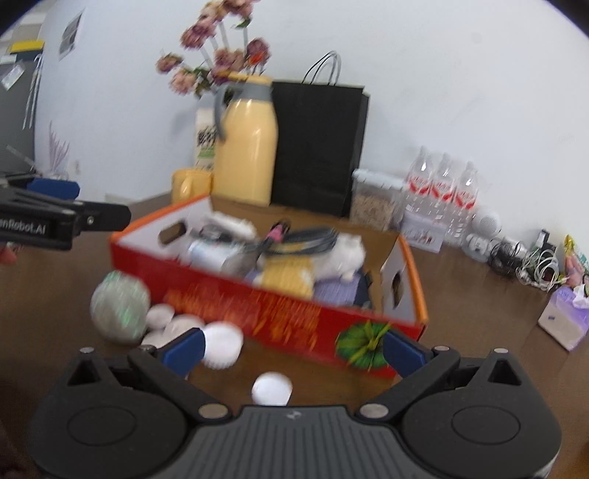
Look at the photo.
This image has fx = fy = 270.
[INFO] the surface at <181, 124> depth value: 84.4 cm
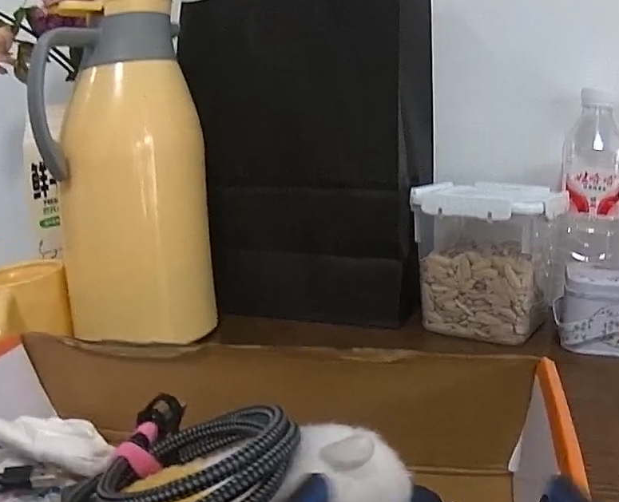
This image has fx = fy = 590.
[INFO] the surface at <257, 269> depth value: 58.6 cm
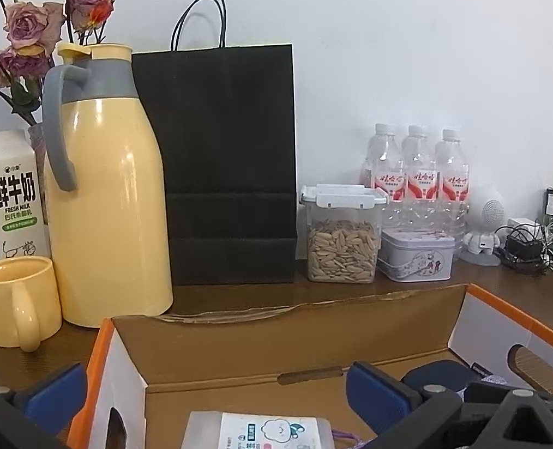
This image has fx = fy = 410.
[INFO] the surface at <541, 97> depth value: 68.1 cm
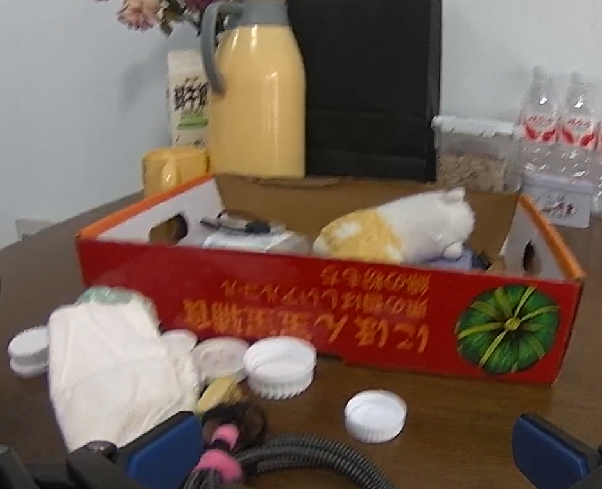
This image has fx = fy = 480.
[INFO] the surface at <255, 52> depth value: 60.1 cm
